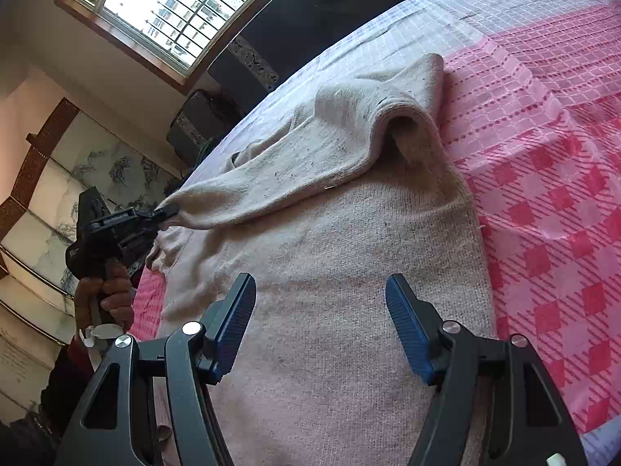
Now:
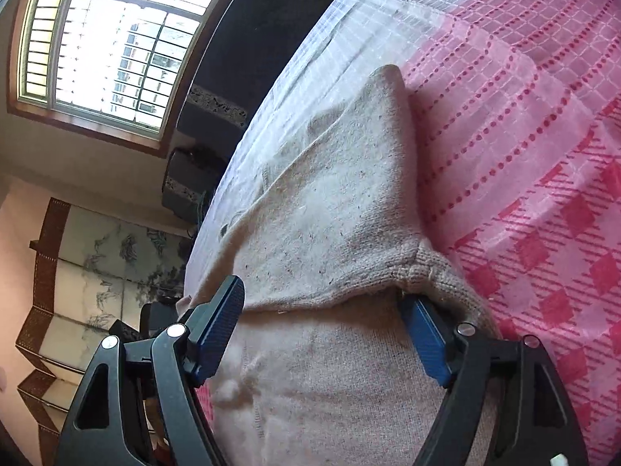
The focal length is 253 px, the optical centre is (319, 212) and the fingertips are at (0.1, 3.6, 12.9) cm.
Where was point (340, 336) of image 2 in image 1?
[336, 226]
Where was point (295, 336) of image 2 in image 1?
[288, 231]
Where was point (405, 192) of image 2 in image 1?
[431, 123]
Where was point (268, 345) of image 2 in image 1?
[254, 243]
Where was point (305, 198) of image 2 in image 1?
[337, 124]
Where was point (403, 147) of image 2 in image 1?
[434, 100]
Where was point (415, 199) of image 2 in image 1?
[436, 129]
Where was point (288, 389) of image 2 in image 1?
[262, 282]
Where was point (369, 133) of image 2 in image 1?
[412, 87]
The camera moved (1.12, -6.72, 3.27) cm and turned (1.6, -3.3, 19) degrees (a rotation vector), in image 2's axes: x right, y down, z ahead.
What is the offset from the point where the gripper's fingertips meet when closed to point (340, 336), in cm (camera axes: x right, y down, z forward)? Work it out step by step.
In image 1: (336, 226)
Lens distortion: too large to triangulate
Depth by eye ≈ 13.9 cm
Right of the camera ≈ 1.3 cm
Down from the camera ≈ 7.4 cm
Offset = (right, down, depth) - fingertips = (1.3, 7.4, 13.9) - (0.1, 3.6, 12.9) = (1.2, 3.8, 1.0) cm
Between the fingers? no
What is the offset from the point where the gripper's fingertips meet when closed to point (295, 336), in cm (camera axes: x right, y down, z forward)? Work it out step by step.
In image 1: (288, 231)
Lens distortion: too large to triangulate
Depth by eye ≈ 17.4 cm
Right of the camera ≈ -1.8 cm
Down from the camera ≈ 9.3 cm
Offset = (right, down, depth) - fingertips = (-1.8, 9.3, 17.4) - (0.1, 3.6, 12.9) = (-1.9, 5.7, 4.5) cm
Between the fingers? no
